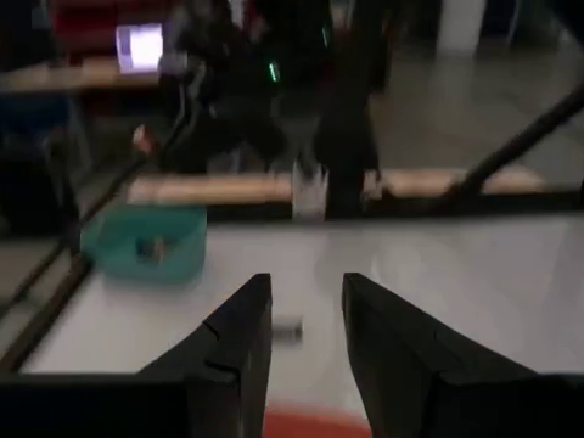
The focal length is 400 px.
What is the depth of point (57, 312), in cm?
46.9
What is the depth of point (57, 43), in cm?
322.1
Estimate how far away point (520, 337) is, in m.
0.39
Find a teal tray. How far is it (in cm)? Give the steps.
Location: (134, 224)
Edge pixels: (81, 241), (204, 246)
Span in pixels = sqrt((204 - 81)^2 + (246 - 241)^2) = 123 px
Actual span: about 16.2 cm
Depth = focal length * actual span / span in pixels = 400 * 16.2 / 123 = 52.7 cm
